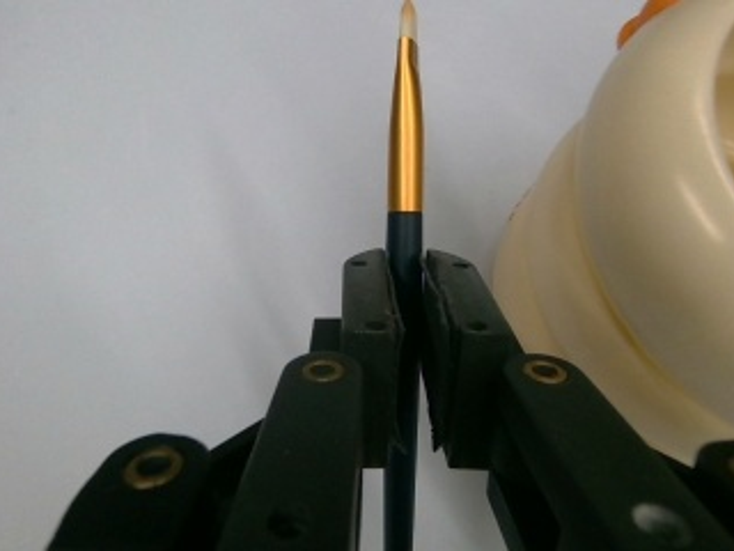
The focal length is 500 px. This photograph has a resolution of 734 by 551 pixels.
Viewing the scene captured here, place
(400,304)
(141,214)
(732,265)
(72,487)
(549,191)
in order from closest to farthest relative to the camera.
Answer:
1. (732,265)
2. (400,304)
3. (549,191)
4. (72,487)
5. (141,214)

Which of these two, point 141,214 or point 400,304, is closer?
point 400,304

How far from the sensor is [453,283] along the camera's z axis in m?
0.09

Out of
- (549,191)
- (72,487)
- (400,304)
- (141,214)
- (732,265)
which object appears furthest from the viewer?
(141,214)

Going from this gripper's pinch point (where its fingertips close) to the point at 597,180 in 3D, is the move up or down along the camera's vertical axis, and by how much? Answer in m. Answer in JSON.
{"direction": "up", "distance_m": 0.024}

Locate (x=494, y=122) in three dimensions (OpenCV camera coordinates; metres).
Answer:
(0.051, -0.062, 0.202)

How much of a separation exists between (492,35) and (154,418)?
0.20 m

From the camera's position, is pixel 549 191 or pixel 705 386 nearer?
pixel 705 386

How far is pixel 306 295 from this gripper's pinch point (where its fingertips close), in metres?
0.07

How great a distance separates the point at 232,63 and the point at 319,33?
0.129 ft

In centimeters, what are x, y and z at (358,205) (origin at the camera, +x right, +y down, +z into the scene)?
(-0.3, -2.6, 18.8)

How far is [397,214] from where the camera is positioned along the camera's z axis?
0.10 meters

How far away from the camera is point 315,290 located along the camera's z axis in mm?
178

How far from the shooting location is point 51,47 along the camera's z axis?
20.7 centimetres

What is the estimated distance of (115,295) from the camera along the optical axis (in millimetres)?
176

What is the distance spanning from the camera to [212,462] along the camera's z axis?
0.202ft

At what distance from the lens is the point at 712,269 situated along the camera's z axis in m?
0.08

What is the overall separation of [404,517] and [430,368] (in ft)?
0.11

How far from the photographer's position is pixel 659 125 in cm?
8.4

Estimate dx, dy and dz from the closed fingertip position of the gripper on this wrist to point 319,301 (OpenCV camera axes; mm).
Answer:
(-24, 3, 64)

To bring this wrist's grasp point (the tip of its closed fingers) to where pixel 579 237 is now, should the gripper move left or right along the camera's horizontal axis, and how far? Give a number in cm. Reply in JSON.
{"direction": "right", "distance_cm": 3.8}

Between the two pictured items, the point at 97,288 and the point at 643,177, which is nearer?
the point at 643,177

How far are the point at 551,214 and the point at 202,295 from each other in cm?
11.9

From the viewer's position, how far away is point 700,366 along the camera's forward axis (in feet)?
0.28

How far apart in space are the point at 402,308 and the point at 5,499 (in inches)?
5.78

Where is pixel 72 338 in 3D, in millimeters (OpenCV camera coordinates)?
(-102, 22, 171)

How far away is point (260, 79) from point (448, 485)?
0.557 feet
